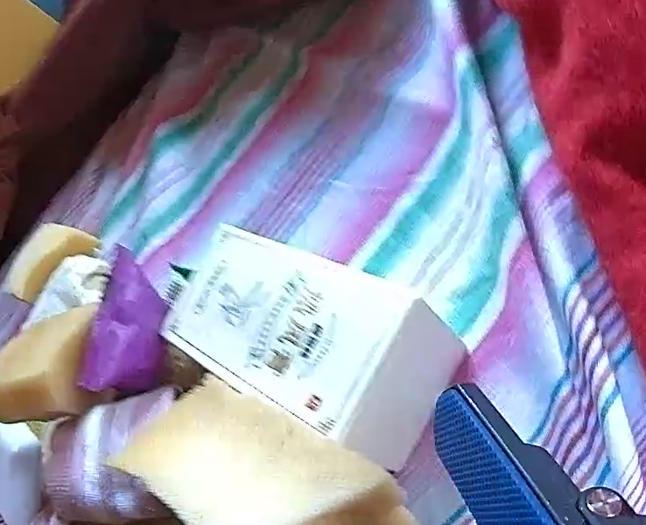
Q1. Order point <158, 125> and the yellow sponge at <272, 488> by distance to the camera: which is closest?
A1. The yellow sponge at <272, 488>

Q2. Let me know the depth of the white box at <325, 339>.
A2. 16.0 centimeters

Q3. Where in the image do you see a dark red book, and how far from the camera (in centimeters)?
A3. Not visible

